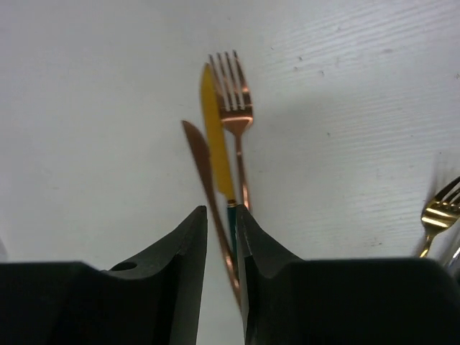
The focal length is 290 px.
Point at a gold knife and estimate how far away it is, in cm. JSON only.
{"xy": [216, 136], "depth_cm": 22.9}
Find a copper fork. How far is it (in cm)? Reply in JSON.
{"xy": [231, 93], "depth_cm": 21.6}
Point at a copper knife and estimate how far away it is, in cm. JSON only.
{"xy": [198, 154], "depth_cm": 23.8}
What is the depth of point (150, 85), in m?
0.230
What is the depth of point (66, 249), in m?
0.311
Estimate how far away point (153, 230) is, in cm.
27.4
